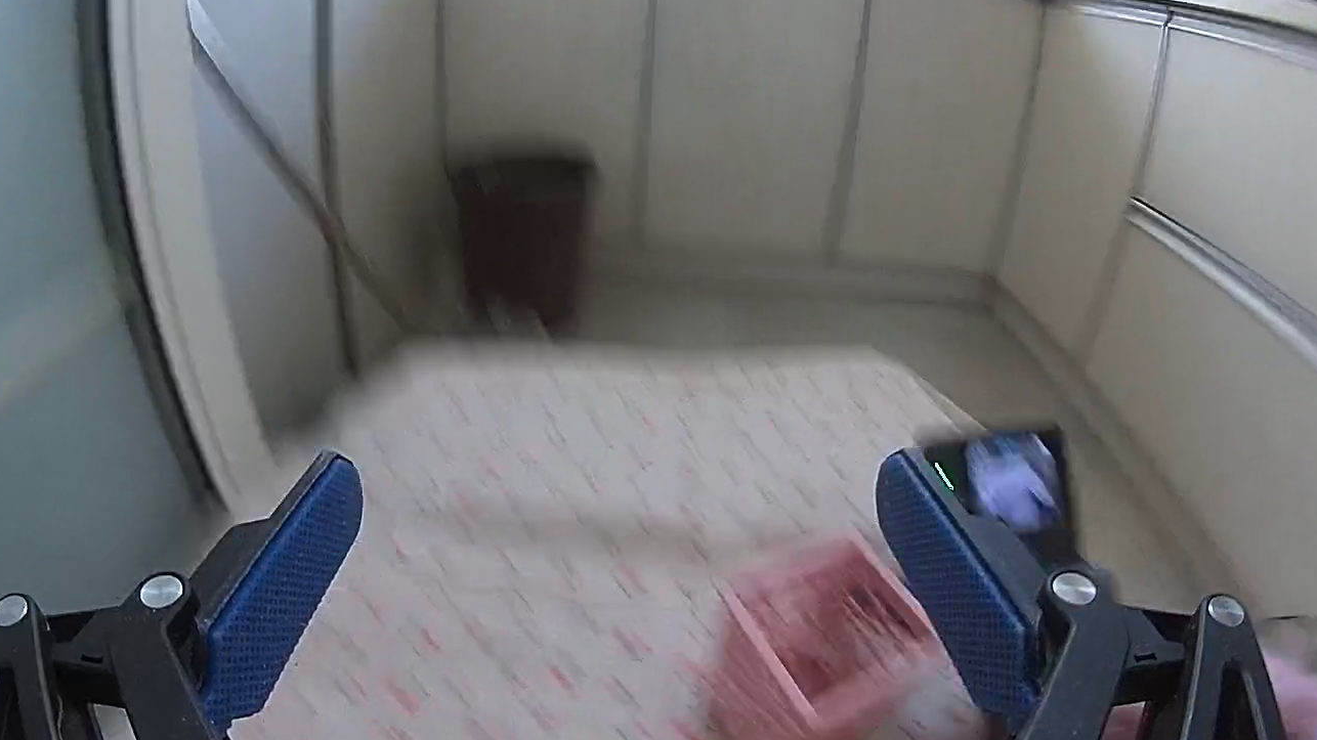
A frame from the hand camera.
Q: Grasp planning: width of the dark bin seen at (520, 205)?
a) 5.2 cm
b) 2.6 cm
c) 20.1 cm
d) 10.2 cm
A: c) 20.1 cm
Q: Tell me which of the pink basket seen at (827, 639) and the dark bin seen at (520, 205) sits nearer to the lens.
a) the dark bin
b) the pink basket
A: b) the pink basket
